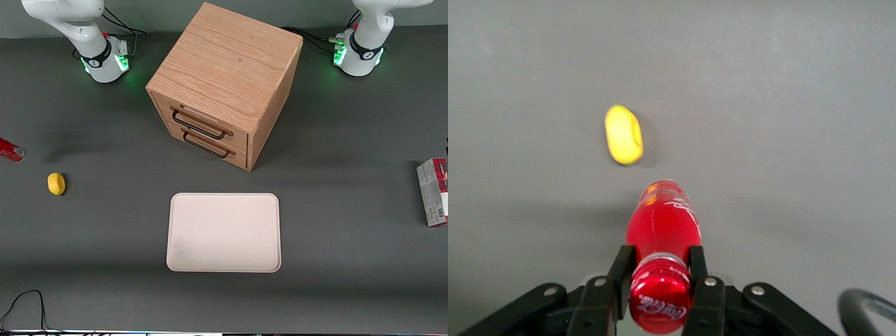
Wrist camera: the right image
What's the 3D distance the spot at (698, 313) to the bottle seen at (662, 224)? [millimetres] Roughly 73 millimeters in a straight line.
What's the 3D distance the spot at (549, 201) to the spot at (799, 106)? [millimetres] Roughly 423 millimeters in a straight line.
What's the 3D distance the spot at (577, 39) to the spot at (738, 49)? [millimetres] Roughly 239 millimeters in a straight line.
